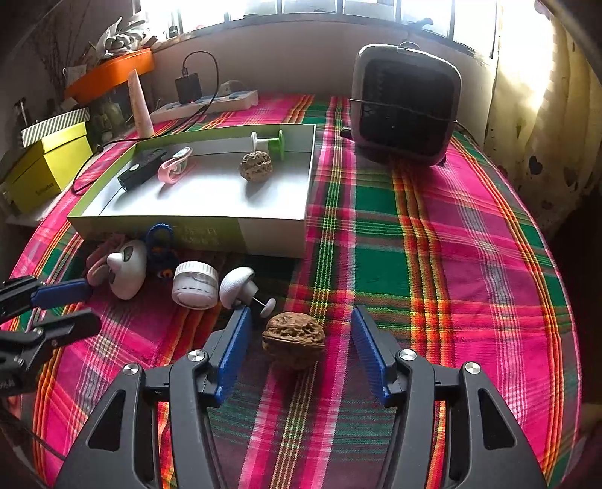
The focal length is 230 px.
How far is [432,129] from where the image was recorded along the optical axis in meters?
0.185

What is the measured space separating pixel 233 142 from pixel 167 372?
9.27 inches

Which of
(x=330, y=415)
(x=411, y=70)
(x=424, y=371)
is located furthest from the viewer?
(x=411, y=70)

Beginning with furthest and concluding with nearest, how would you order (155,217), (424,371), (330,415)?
1. (155,217)
2. (330,415)
3. (424,371)

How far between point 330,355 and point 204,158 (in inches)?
9.62

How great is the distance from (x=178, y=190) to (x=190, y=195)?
2.1 centimetres

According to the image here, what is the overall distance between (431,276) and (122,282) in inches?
8.38

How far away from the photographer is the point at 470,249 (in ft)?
0.501

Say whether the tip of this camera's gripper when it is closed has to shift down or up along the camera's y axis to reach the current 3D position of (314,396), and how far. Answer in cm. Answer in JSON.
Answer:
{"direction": "down", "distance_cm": 3.5}

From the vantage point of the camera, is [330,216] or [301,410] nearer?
[301,410]

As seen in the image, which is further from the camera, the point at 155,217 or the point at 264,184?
the point at 264,184

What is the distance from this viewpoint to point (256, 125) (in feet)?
0.708

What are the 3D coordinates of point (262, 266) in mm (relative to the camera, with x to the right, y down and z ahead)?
(-24, 9, 148)

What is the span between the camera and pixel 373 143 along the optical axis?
224mm

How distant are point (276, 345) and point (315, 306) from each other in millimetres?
40

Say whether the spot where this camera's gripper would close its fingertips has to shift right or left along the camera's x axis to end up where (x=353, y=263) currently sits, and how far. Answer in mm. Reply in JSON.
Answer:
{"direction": "right", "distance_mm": 34}

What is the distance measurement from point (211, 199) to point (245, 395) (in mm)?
160

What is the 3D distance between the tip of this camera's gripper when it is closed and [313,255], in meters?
0.043

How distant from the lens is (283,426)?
8.9cm

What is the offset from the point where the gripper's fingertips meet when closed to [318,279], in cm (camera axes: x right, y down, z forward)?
(1.0, -2.0, 1.2)

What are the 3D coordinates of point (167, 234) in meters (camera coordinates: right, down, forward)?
(-0.086, -0.012, 0.133)

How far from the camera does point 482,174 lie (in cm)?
23.8

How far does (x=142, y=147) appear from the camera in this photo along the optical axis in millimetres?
234

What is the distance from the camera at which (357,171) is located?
0.711 ft

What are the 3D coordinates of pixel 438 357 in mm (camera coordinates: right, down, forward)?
(80, 61, 106)

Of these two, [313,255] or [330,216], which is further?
[330,216]

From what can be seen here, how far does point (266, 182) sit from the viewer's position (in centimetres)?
20.3
